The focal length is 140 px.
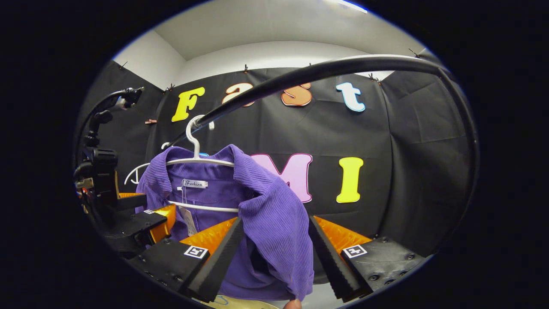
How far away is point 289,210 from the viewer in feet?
0.63

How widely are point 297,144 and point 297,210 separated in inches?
22.08

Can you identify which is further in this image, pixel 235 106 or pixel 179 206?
pixel 179 206

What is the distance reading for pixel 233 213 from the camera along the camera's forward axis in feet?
0.73

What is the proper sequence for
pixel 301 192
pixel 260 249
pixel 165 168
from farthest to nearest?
pixel 301 192
pixel 165 168
pixel 260 249

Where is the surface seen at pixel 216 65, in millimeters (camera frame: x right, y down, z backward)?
(-681, -1226, -1141)

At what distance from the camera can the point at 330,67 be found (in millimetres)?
84

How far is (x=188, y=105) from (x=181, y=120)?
0.459ft

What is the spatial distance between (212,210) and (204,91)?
3.243 ft

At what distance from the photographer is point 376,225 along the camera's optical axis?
650 mm

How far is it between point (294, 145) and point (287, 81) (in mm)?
639

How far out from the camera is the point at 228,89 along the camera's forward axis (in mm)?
812

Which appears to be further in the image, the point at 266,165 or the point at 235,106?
the point at 266,165

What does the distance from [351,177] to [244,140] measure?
2.163 ft

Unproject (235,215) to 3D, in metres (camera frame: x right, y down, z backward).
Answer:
(-0.073, 0.119, -0.224)

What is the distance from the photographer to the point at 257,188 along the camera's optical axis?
184mm

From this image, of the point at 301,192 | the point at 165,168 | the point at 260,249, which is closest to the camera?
the point at 260,249

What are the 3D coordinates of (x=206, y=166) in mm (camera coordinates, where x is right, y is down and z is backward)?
(-137, 19, -248)

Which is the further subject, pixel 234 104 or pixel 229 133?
pixel 229 133

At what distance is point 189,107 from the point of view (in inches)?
31.44

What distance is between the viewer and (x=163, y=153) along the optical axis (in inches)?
7.71

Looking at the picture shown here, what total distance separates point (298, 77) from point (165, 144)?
1.881ft

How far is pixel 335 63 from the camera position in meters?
0.08
